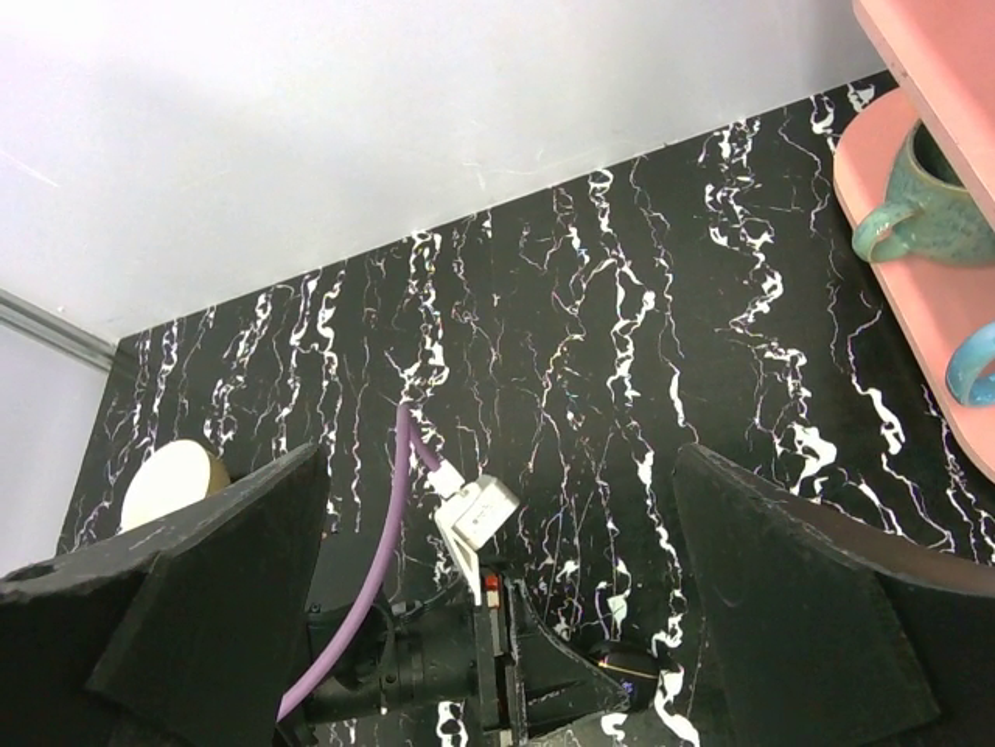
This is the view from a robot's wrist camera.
Along where the gripper points, the separation between its tips and the mug at (930, 218) is 25.7 cm.
To line up with the mug at (930, 218), the gripper must shift right.
